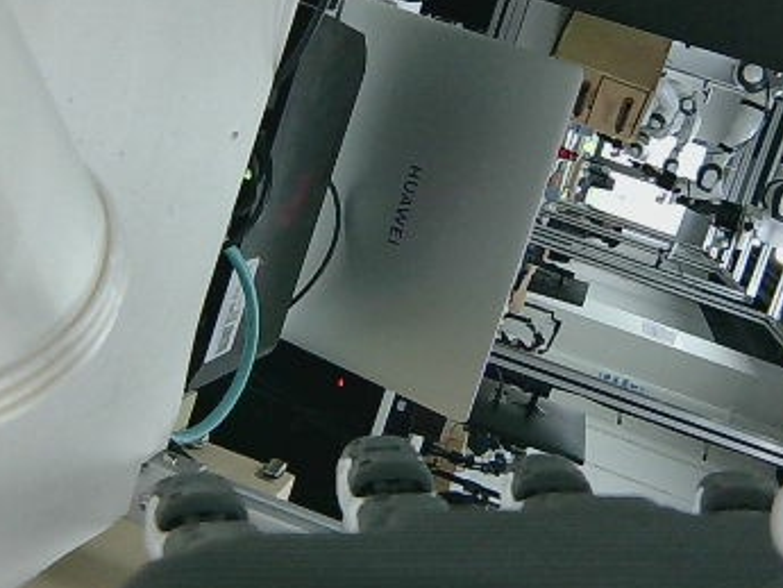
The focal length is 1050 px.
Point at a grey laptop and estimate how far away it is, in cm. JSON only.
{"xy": [461, 114], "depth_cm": 84.8}
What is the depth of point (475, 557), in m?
0.095
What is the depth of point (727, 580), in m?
0.091
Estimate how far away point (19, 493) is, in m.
0.417
